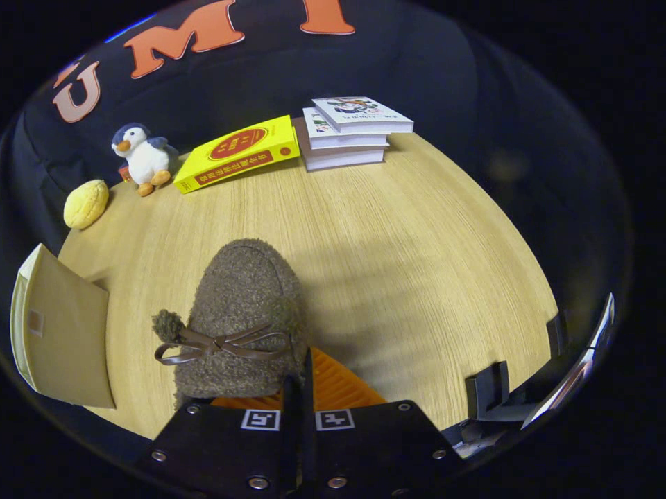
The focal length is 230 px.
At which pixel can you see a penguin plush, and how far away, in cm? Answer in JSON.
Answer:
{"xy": [144, 156], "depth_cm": 35.1}

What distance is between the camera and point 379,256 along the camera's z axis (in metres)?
0.28

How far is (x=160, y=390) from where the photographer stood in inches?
6.43

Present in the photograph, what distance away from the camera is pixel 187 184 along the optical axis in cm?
36.3

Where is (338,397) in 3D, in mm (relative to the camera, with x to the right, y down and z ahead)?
(6, 77, 83)

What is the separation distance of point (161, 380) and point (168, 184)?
1.554ft

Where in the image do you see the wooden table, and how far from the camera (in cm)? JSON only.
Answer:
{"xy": [402, 263], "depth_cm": 27.2}

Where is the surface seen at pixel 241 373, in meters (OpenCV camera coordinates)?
(-0.041, 0.068, 0.087)

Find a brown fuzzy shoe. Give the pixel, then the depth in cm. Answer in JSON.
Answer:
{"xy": [245, 312], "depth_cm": 11.8}

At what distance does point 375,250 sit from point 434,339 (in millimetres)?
143

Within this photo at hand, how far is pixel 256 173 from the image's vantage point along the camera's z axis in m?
0.40

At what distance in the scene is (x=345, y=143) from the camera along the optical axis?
360 mm

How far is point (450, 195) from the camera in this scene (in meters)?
0.35

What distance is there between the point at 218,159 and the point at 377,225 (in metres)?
0.32

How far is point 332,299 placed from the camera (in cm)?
24.6

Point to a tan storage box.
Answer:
[61,326]

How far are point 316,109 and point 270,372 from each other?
579mm

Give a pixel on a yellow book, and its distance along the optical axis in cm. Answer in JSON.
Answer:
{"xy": [239, 153], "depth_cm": 35.0}

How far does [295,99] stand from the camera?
19.24 inches

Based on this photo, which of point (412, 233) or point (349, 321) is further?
point (412, 233)

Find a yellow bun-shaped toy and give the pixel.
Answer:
(85,202)

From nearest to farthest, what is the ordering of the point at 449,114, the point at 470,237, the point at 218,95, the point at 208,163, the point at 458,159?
1. the point at 470,237
2. the point at 208,163
3. the point at 218,95
4. the point at 449,114
5. the point at 458,159

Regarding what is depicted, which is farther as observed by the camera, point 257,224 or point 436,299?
point 257,224
